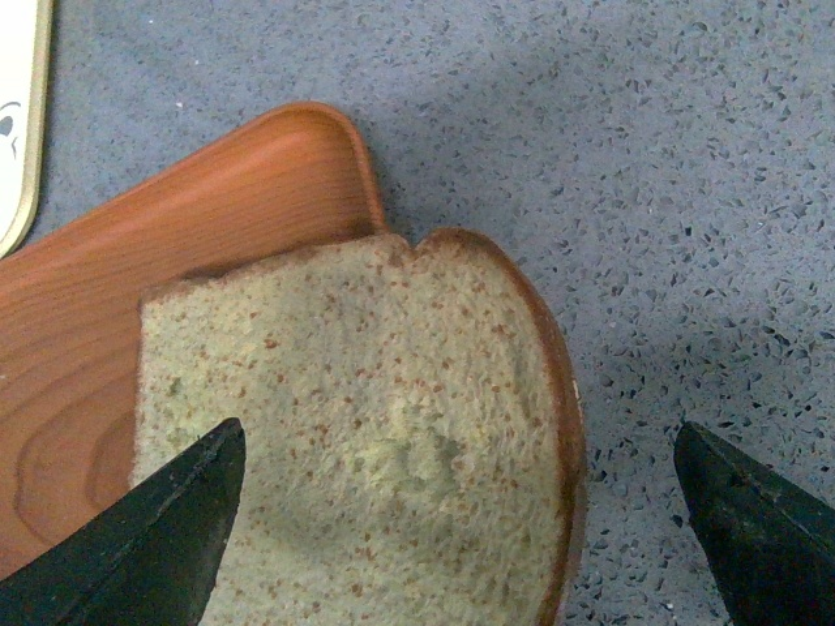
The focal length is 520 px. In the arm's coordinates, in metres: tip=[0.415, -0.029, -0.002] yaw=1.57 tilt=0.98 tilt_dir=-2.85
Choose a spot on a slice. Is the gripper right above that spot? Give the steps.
Slice: at (395, 378)
Where the gripper would land: (474, 443)
Gap right in the picture ≈ -0.019 m
Gap up in the picture ≈ 0.016 m
Picture right, in the arm's axes = (cos(yaw), sin(yaw)) = (cos(1.57), sin(1.57)) = (0.001, 1.000)
Picture up, in the arm's axes = (-sin(yaw), cos(yaw)) = (-1.000, 0.001)
Move = gap right · picture right + gap up · picture up = -0.019 · (0.001, 1.000) + 0.016 · (-1.000, 0.001) = (-0.016, -0.019) m
New position = tip + move = (0.415, -0.029) + (-0.016, -0.019) = (0.399, -0.048) m
Distance to move = √((-0.016)² + (-0.019)²) = 0.025 m
Lined up (within 0.02 m)? 0.025 ≥ 0.02, so no
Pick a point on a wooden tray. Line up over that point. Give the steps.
Wooden tray: at (285, 183)
Where the gripper would land: (474, 443)
Gap right in the picture ≈ -0.076 m
Gap up in the picture ≈ 0.102 m
Picture right, in the arm's axes = (cos(yaw), sin(yaw)) = (cos(1.57), sin(1.57)) = (0.001, 1.000)
Picture up, in the arm's axes = (-sin(yaw), cos(yaw)) = (-1.000, 0.001)
Move = gap right · picture right + gap up · picture up = -0.076 · (0.001, 1.000) + 0.102 · (-1.000, 0.001) = (-0.102, -0.076) m
New position = tip + move = (0.415, -0.029) + (-0.102, -0.076) = (0.313, -0.105) m
Distance to move = √((-0.102)² + (-0.076)²) = 0.127 m
Lined up already (within 0.02 m)? 0.127 ≥ 0.02, so no
